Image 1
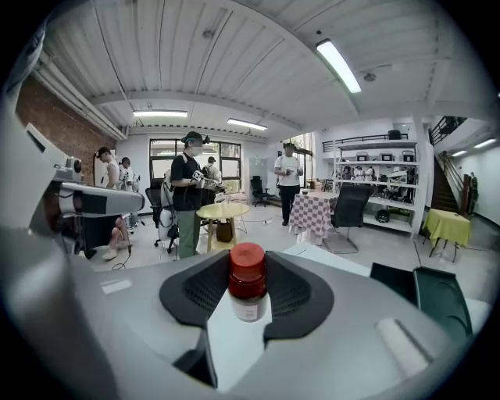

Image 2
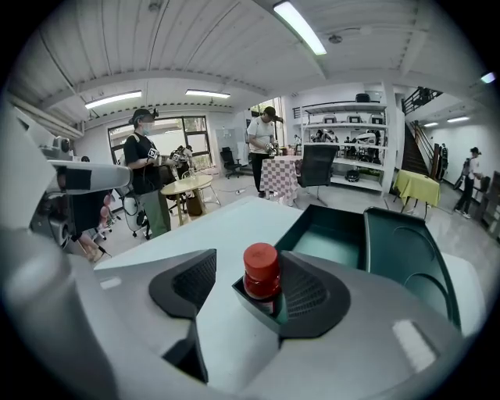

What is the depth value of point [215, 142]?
around 4.23 meters
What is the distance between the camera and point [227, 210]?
around 0.40 meters
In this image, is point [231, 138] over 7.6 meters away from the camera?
nope
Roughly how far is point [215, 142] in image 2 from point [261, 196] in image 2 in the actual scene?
around 3.13 meters
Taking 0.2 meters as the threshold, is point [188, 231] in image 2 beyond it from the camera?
yep
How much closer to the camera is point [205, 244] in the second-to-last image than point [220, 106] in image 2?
2.26 meters
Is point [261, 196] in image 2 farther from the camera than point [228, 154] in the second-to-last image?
nope
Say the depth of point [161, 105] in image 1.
around 2.06 meters
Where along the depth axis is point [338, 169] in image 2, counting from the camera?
around 2.83 meters
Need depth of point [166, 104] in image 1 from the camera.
around 2.09 meters
